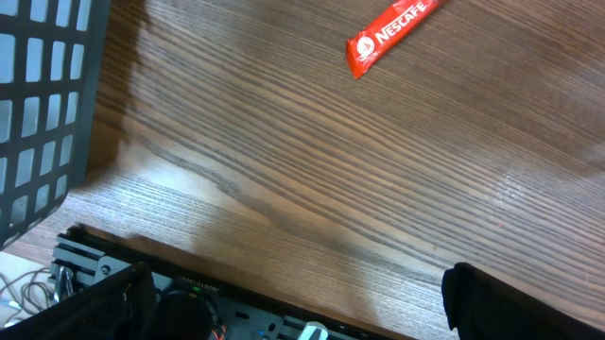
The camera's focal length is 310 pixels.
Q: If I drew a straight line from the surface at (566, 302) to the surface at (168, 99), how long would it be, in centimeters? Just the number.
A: 49.2
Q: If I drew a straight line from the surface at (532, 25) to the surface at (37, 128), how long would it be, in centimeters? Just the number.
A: 40.6
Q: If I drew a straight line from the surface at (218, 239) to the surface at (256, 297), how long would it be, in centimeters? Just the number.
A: 7.9
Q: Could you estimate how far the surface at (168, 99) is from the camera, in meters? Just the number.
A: 0.293
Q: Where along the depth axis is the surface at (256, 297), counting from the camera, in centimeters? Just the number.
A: 34.5
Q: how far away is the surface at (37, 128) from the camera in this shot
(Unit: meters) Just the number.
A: 0.207
